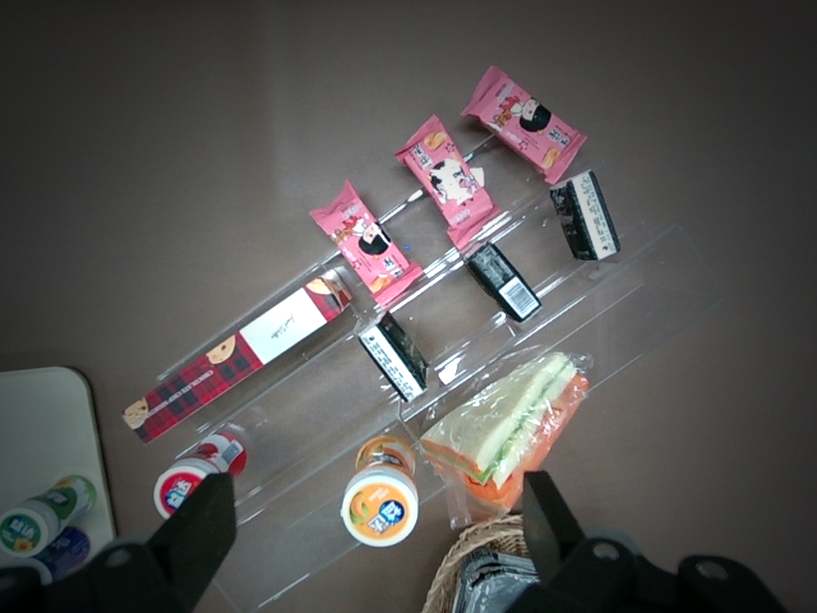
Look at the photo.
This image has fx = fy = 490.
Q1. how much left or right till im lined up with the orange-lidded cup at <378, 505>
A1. Left by 0.017 m.

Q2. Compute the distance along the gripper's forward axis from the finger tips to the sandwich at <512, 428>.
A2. ~0.191 m.

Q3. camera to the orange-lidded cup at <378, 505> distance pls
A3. ~0.351 m.

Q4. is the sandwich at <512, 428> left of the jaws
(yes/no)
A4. No.

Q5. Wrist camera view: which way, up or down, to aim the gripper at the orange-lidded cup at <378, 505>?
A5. Down.

